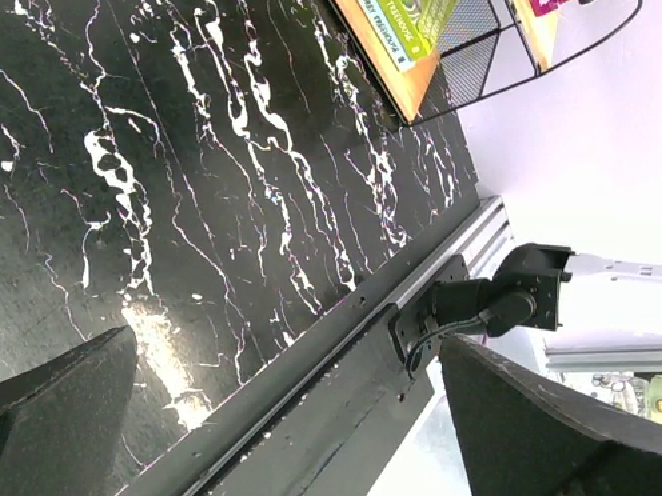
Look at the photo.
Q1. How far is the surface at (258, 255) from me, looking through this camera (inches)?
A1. The depth is 16.3 in.

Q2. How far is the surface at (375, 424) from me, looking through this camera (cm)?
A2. Looks like 48.9 cm.

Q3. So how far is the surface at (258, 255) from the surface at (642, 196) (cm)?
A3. 60.3 cm or so.

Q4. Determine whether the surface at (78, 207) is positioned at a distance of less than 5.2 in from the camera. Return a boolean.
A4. false

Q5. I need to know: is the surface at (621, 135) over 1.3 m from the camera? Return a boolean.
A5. false

